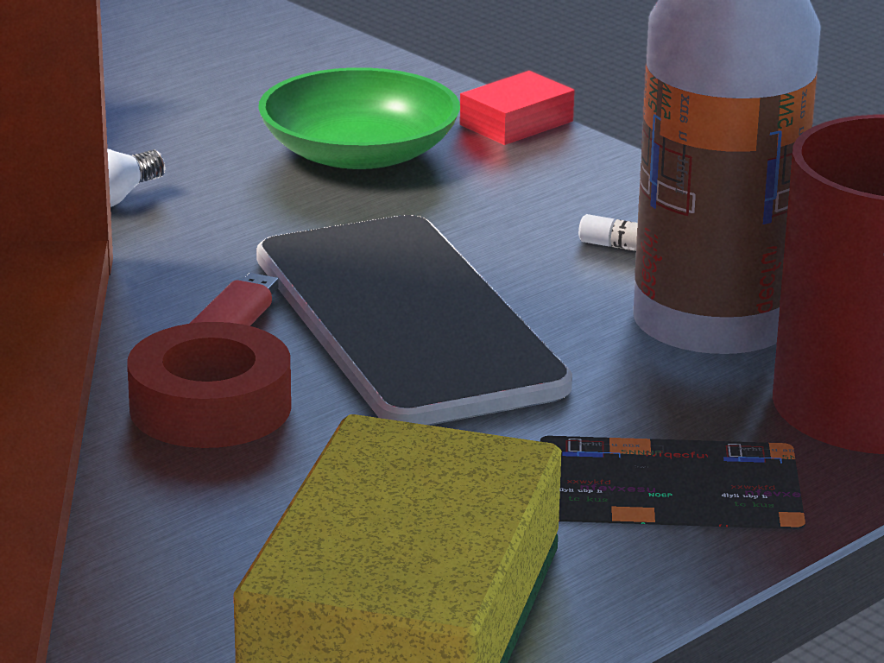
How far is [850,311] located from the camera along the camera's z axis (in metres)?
0.856

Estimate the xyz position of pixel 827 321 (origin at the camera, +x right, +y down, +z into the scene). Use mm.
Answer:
(129, -3, 863)

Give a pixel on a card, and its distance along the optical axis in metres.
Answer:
(678, 483), 0.856 metres

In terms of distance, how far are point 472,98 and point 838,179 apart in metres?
0.249

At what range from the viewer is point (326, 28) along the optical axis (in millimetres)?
1224

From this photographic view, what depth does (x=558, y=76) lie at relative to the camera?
3.697 meters

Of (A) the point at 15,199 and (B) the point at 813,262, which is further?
(A) the point at 15,199

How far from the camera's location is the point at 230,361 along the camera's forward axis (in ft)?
2.975

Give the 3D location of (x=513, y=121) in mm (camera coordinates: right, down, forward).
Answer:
(30, -90, 1103)

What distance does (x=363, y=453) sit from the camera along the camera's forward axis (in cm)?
79.6

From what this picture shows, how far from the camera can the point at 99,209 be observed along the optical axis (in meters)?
0.976

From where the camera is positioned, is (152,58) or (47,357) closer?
(47,357)

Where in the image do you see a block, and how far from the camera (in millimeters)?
(516, 107), 1104 millimeters

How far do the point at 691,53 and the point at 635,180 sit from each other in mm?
186

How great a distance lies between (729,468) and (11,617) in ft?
0.821

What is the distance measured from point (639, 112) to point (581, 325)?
2.652m

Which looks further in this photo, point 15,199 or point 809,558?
point 15,199

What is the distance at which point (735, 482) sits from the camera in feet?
2.810

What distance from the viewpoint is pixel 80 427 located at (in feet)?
2.863
